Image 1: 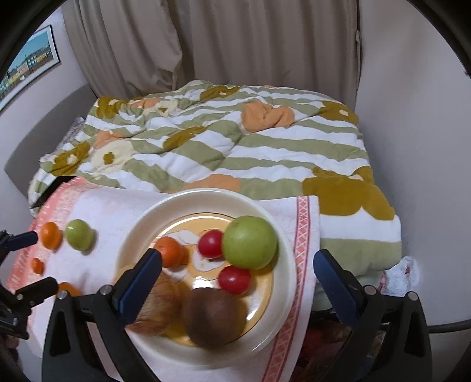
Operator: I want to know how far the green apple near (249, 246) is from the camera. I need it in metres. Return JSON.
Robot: {"estimate_m": 0.150}
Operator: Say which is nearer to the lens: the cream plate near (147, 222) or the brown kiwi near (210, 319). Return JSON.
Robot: {"estimate": "brown kiwi"}
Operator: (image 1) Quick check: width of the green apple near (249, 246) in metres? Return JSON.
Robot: {"estimate_m": 0.052}
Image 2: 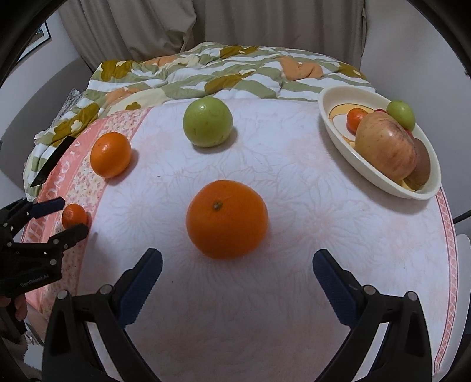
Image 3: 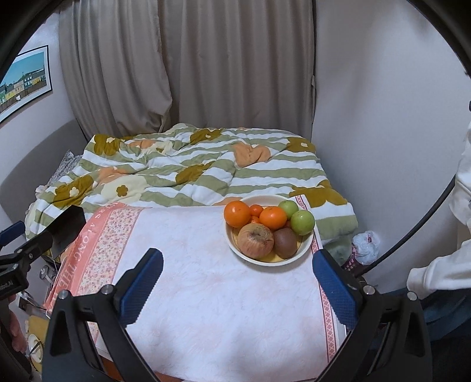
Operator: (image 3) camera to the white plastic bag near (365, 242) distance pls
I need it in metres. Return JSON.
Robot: {"estimate_m": 0.643}
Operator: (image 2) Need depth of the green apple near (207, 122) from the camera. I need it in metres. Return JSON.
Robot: {"estimate_m": 0.163}
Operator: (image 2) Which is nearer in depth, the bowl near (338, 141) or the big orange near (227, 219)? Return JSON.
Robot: {"estimate": "big orange"}
